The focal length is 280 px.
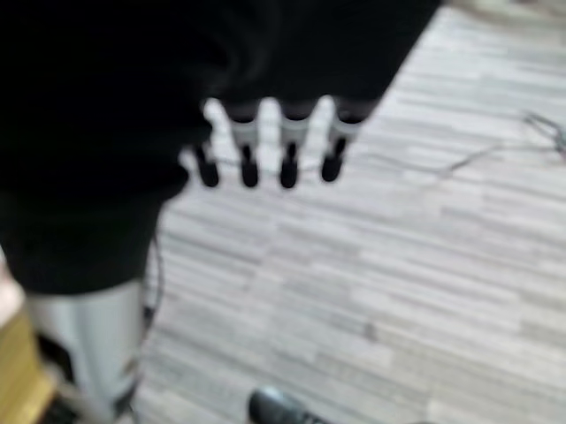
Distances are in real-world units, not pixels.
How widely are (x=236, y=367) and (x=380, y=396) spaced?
0.914 feet

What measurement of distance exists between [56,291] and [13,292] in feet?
1.19

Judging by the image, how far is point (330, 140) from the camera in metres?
0.14

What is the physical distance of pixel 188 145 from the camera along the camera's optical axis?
6.8 centimetres

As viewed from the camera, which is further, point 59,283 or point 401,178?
point 401,178

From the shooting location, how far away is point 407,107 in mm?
983

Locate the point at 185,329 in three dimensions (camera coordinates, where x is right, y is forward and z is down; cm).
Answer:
(-18.7, 61.6, 23.2)

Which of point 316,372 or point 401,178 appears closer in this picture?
point 316,372

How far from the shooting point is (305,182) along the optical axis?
2.719 feet

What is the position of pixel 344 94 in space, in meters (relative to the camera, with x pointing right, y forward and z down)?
(0.024, 0.092, -0.043)

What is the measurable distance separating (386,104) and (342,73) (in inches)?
42.02

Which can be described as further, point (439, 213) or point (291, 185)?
point (439, 213)

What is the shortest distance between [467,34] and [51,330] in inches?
67.84

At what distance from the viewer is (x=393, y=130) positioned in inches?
36.43

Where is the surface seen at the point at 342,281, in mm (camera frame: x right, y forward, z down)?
(169, 649, 132)

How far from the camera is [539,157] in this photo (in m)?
0.81

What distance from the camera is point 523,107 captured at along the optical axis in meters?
0.94

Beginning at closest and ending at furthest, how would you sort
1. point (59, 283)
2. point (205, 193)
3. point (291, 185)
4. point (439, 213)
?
point (59, 283) → point (291, 185) → point (439, 213) → point (205, 193)

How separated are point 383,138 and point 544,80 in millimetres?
688

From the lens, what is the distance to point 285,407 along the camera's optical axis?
495 millimetres

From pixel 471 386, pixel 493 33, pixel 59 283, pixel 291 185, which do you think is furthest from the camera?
pixel 493 33

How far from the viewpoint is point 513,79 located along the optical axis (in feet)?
3.36

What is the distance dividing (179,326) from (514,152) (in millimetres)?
1044
